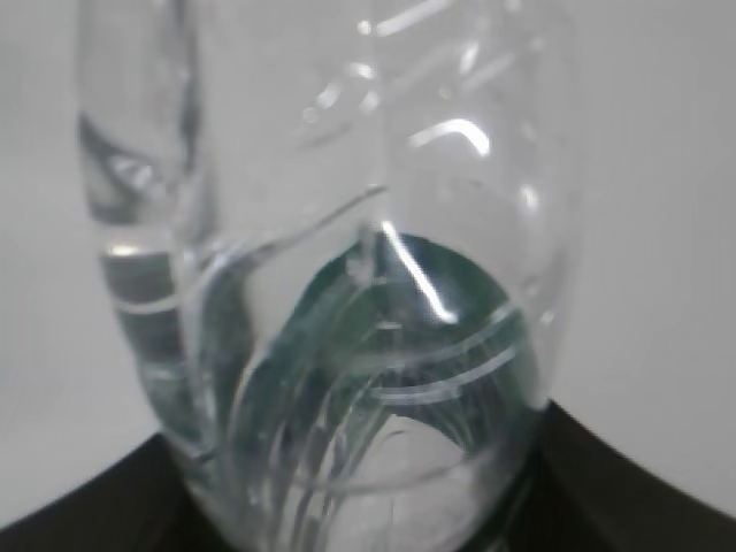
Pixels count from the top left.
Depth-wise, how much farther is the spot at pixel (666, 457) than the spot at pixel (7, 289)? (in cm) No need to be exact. By about 17cm.
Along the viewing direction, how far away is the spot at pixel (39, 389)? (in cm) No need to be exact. I'd say 27cm.
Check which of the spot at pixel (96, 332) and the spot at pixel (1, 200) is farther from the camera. It would be the spot at pixel (96, 332).
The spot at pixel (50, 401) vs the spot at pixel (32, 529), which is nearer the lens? Looks like the spot at pixel (32, 529).
